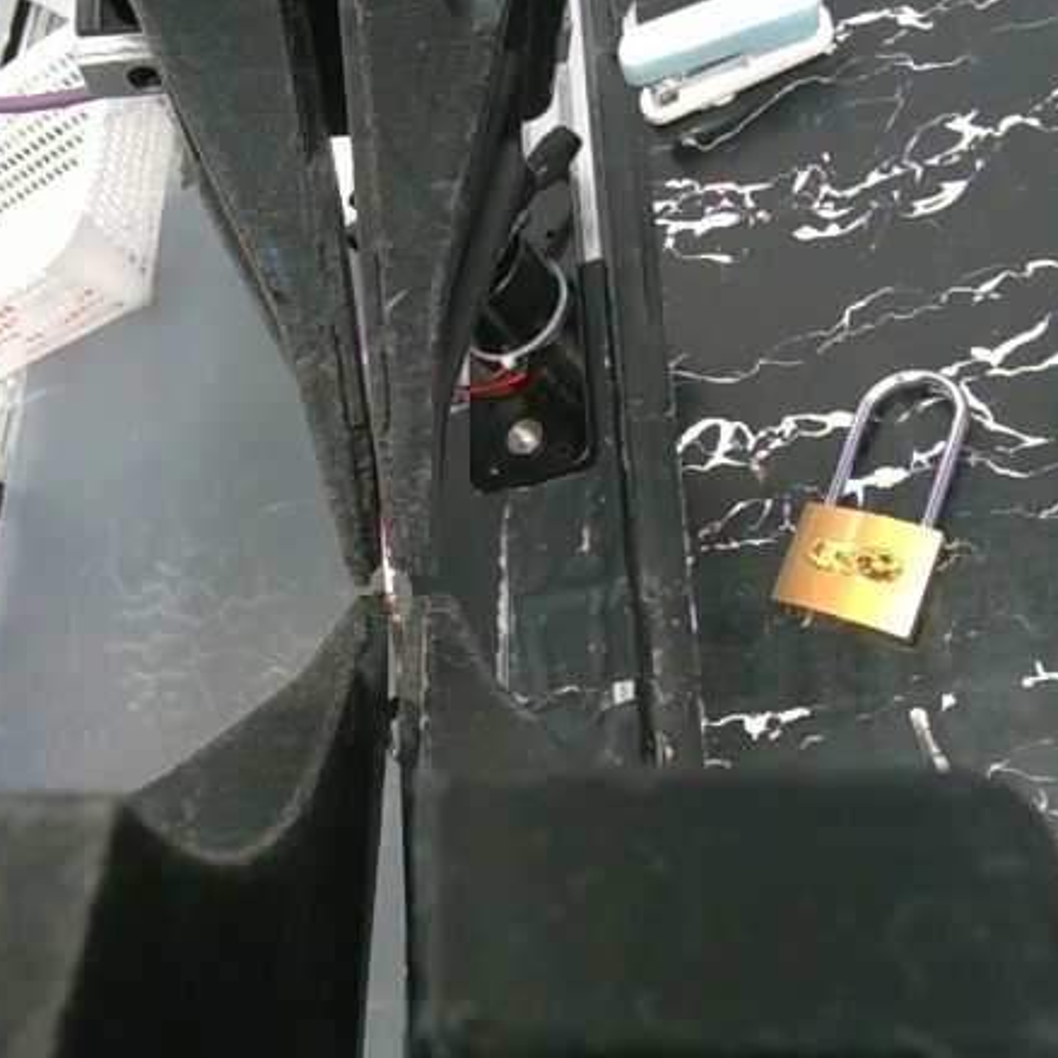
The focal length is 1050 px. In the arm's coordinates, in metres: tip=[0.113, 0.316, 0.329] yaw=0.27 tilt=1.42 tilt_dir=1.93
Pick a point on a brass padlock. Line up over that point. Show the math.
Brass padlock: at (859, 565)
Spot straight below the gripper: (870, 901)
Error right in the image ≈ 0.025 m
Error up in the image ≈ 0.122 m
Image right, in the arm's axes = (cos(yaw), sin(yaw)) = (cos(0.27), sin(0.27)) = (0.964, 0.267)
Image up, in the arm's axes = (-sin(yaw), cos(yaw)) = (-0.267, 0.964)
Move = error right × image right + error up × image up = 0.025 × (0.964, 0.267) + 0.122 × (-0.267, 0.964) = (-0.008, 0.124) m
New position = tip + move = (0.113, 0.316) + (-0.008, 0.124) = (0.105, 0.440) m
Distance to move = √((-0.008)² + 0.124²) = 0.124 m
Lined up already (within 0.02 m)? 0.124 ≥ 0.02, so no
